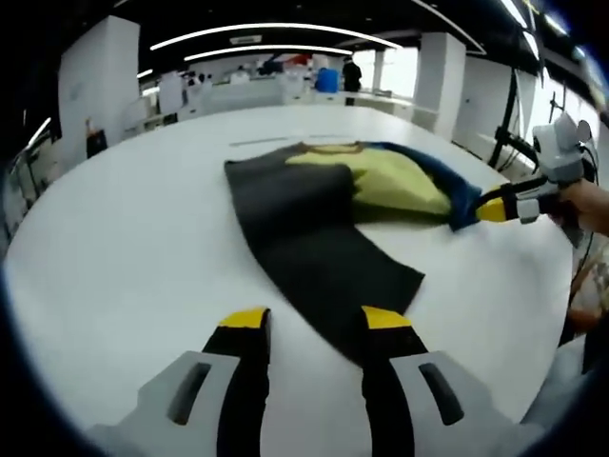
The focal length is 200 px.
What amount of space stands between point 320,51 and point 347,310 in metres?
6.357

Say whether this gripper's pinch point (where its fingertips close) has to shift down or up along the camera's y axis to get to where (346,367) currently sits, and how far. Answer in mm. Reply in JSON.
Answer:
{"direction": "down", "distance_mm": 36}

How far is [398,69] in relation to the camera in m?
3.565

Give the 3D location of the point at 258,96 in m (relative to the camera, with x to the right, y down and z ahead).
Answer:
(-0.294, -0.699, 0.912)

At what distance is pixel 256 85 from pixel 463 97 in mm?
4515

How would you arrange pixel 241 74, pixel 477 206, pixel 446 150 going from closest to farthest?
pixel 477 206
pixel 446 150
pixel 241 74

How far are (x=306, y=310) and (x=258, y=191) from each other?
0.380 ft

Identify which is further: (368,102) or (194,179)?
(368,102)

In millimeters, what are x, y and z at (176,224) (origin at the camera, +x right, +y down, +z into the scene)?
(-160, -1, 199)

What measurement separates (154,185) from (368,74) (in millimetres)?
5958

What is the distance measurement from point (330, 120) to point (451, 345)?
658 millimetres

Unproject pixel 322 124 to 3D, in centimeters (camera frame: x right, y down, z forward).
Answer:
(2.9, -30.0, 54.8)

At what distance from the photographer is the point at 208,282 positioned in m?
0.145

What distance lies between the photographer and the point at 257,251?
15.8 cm

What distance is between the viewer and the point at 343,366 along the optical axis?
0.328 ft

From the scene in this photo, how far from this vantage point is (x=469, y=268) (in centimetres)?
15.4

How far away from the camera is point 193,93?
1.663 metres

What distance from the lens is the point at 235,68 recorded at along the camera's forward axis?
392.9cm

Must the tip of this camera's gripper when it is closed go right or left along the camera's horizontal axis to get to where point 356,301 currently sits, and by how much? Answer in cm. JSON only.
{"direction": "right", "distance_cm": 3.3}

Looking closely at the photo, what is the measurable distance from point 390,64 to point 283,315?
5.905m

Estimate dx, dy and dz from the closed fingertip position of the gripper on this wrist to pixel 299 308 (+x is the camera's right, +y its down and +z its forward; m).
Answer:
(-0.006, 0.007, 0.006)

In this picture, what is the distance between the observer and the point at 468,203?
198 mm

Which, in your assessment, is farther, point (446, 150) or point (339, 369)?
point (446, 150)

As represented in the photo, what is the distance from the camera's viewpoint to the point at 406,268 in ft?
0.507

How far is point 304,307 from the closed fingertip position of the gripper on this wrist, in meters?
0.008

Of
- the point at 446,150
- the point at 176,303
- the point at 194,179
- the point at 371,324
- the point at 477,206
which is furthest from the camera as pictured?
the point at 446,150
